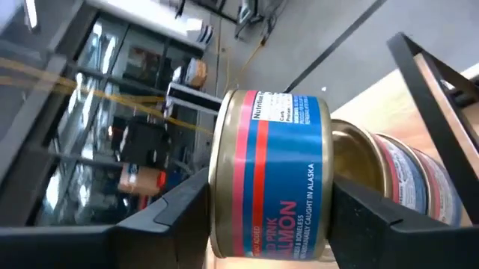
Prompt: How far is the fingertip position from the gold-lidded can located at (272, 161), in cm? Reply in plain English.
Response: The gold-lidded can located at (272, 161) lies roughly 2.6 cm from the fingertips.

